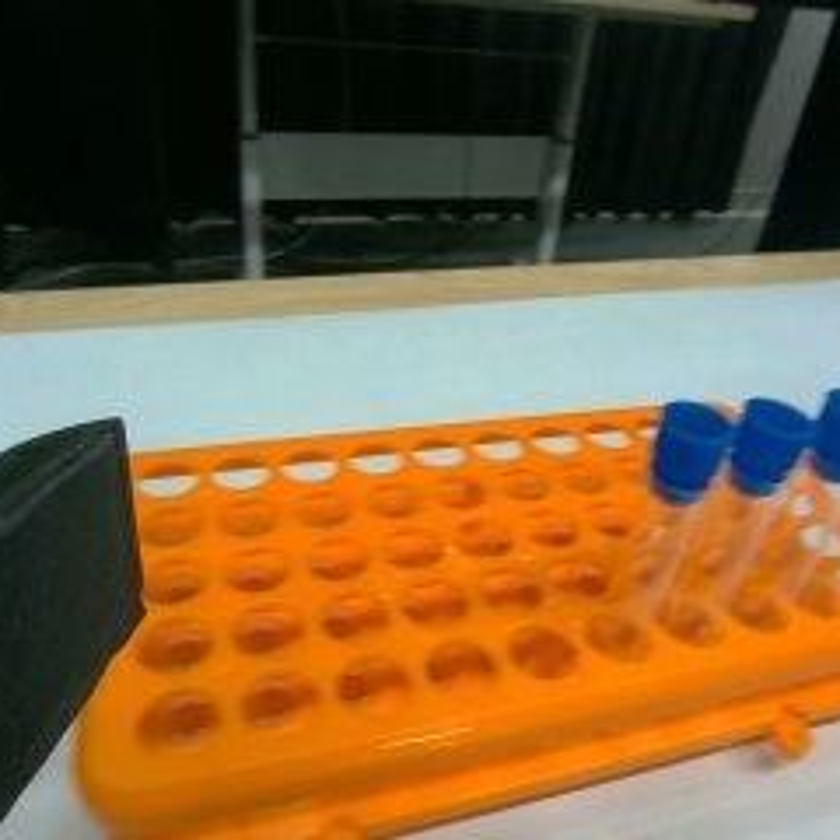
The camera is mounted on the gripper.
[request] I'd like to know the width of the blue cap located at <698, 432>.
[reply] About 0.6 inches.
